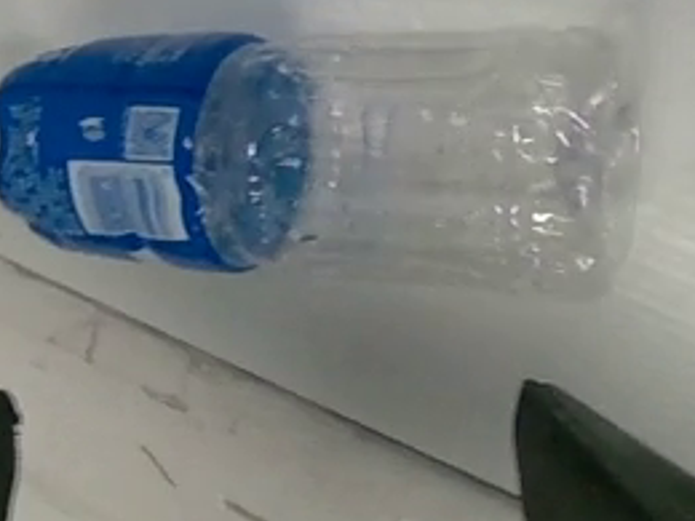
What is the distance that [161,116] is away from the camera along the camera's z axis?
0.847ft

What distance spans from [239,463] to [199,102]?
0.149 metres

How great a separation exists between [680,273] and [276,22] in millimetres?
131

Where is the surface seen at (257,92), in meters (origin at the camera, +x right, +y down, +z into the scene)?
(-0.023, -0.043, 0.269)

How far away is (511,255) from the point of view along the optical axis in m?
0.297

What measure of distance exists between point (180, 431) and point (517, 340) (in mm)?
129

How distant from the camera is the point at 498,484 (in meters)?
0.322

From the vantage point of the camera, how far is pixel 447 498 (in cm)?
33.1

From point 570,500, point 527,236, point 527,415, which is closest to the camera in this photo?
point 570,500

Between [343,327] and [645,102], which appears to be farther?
[343,327]

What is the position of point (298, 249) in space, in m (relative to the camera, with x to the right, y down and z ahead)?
(-0.015, -0.003, 0.323)

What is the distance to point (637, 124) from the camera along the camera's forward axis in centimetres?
27.2

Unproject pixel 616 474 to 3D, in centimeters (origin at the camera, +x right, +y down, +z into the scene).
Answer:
(2.7, 2.1, 10.6)

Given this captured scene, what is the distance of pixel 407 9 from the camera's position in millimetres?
286

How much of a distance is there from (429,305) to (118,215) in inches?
3.78

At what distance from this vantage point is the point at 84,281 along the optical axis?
0.361 metres

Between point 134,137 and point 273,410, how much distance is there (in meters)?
0.120

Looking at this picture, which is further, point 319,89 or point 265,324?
point 265,324

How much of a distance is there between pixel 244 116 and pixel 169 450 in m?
0.152

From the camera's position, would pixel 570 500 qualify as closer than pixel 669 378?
Yes

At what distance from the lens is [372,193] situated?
12.09 inches

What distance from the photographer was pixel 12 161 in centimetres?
28.1

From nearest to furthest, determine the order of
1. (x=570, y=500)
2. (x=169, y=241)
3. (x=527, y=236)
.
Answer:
1. (x=570, y=500)
2. (x=169, y=241)
3. (x=527, y=236)
